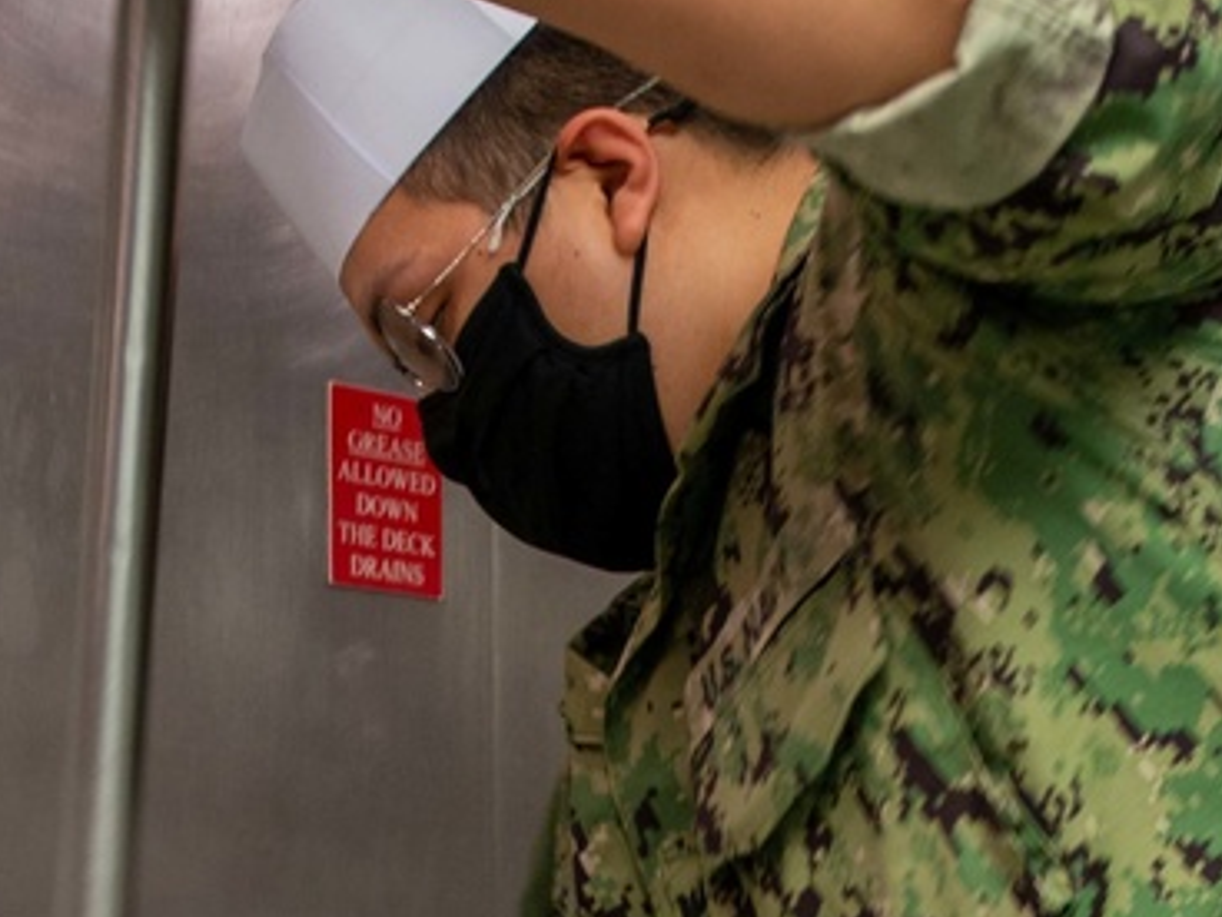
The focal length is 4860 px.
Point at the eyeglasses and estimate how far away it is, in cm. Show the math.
Position in the image: (420, 310)
Opposite edges: (390, 357), (662, 81)
Size in pixels = √((662 - 390)² + (357 - 81)²) = 388 px
Real size ≈ 16.0 cm
Distance from the camera = focal length × real size / size in pixels = 4860 × 16.0 / 388 = 200.4 cm
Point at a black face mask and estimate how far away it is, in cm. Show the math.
Position in the image: (552, 423)
Opposite edges: (499, 274), (619, 573)
Size in pixels = √((619 - 499)² + (573 - 274)²) = 322 px
Real size ≈ 12.9 cm
Distance from the camera = focal length × real size / size in pixels = 4860 × 12.9 / 322 = 194.7 cm
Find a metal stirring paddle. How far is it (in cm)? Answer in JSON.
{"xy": [107, 772], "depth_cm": 178.3}
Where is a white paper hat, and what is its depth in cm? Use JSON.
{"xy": [363, 94], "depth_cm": 199.8}
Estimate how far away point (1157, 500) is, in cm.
170.6
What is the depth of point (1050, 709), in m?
1.715
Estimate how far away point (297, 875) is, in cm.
277.0
